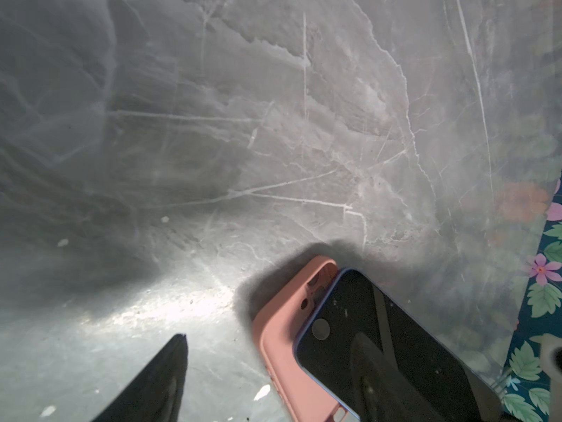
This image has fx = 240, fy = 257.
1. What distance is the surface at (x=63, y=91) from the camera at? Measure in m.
0.086
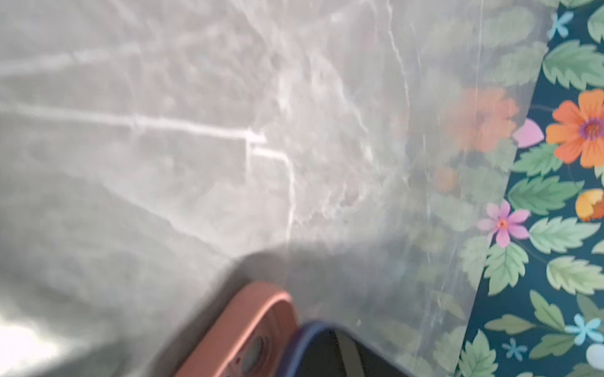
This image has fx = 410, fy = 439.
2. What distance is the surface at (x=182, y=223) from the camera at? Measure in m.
0.097
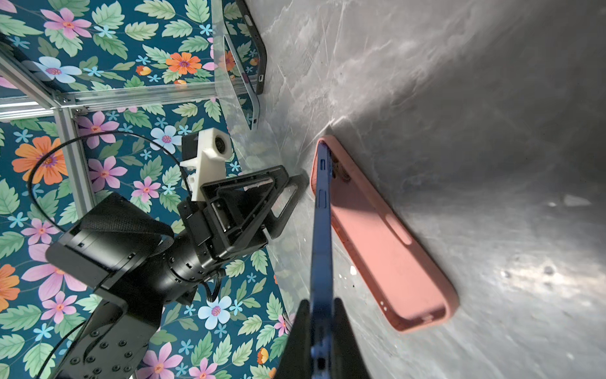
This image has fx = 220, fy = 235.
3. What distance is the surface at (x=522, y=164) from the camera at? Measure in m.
0.078
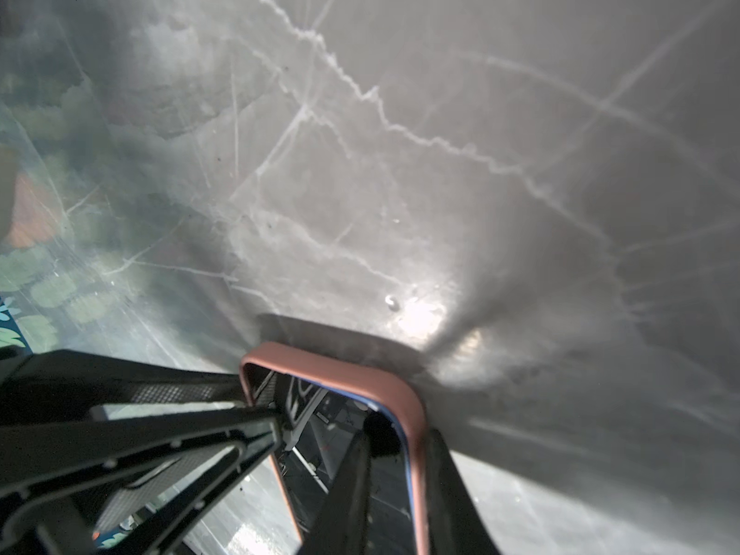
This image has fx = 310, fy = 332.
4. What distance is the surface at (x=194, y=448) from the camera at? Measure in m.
0.108
